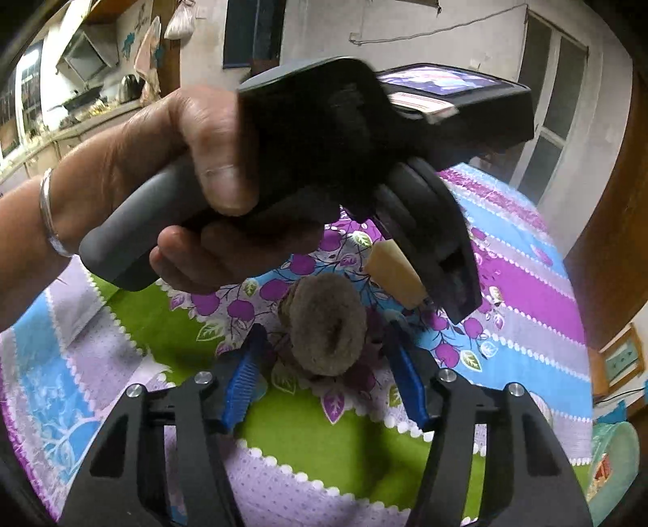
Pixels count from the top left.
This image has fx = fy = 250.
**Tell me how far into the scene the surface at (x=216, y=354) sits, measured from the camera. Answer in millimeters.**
Roughly 129 millimeters from the viewpoint.

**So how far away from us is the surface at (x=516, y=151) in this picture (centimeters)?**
It's 148.1 centimeters away.

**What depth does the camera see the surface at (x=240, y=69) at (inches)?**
Roughly 50.2 inches from the viewpoint.

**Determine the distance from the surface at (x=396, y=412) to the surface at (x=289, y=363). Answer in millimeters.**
I get 68 millimeters.

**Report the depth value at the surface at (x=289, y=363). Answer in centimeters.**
It's roughly 13.4 centimeters from the lens.

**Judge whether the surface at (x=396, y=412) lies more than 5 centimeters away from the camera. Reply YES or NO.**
YES.

